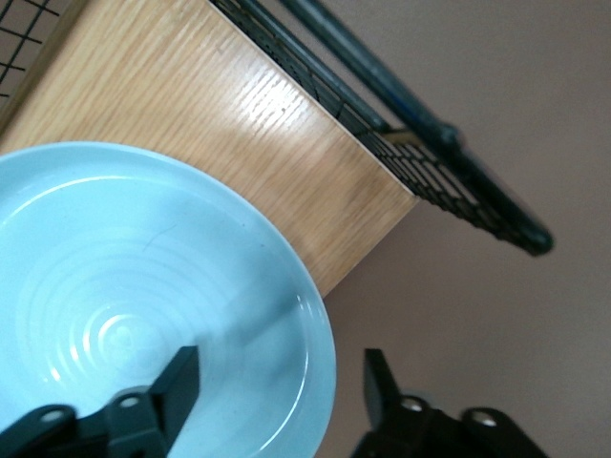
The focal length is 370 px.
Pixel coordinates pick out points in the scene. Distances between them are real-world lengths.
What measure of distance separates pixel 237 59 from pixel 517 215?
0.120 meters

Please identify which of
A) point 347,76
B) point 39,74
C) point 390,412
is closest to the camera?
point 390,412

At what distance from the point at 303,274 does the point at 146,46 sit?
0.360 ft

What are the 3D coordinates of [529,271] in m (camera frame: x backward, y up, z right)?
(-0.317, -0.036, 0.192)

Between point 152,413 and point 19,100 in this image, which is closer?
point 152,413

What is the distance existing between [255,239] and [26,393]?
13.2cm

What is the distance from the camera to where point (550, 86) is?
284 millimetres

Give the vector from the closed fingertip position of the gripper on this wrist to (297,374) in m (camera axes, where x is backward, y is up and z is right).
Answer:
(-0.005, -0.006, 0.006)

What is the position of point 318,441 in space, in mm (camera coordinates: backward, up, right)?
(-166, -95, 5)

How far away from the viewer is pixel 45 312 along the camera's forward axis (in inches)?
6.44

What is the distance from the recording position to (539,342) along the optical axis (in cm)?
33.1

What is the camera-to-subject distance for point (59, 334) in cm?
16.7

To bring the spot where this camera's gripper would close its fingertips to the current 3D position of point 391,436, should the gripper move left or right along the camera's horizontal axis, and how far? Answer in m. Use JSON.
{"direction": "right", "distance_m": 0.032}

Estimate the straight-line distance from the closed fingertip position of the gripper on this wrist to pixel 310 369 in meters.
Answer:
0.013

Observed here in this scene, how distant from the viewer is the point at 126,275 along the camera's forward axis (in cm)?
16.0

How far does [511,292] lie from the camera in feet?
1.058

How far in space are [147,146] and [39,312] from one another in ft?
0.295

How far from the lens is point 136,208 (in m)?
0.153

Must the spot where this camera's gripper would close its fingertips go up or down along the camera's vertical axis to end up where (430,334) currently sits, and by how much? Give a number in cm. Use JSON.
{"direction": "down", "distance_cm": 3.5}

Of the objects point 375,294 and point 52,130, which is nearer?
point 52,130

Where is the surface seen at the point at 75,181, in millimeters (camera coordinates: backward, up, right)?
(-148, 20, -94)

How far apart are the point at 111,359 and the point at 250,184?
10.5 cm

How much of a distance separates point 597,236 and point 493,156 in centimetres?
11.4

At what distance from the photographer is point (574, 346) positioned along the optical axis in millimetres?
330

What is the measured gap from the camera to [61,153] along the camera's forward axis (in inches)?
5.53

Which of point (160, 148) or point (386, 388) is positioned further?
point (160, 148)

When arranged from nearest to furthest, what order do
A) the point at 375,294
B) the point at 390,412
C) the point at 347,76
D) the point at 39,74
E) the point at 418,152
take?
the point at 418,152, the point at 390,412, the point at 39,74, the point at 347,76, the point at 375,294
